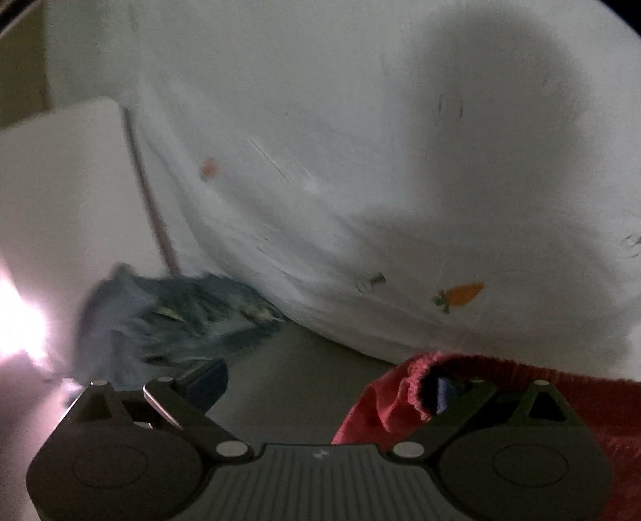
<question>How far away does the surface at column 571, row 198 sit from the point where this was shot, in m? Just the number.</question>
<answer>0.233</answer>
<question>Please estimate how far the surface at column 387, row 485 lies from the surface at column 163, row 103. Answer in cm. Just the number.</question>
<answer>66.4</answer>
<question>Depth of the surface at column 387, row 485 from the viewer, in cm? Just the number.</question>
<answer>4.9</answer>
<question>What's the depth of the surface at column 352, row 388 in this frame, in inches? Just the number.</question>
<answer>16.9</answer>
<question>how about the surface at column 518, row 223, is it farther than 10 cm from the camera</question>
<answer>Yes</answer>
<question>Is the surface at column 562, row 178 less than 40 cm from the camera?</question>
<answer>Yes</answer>
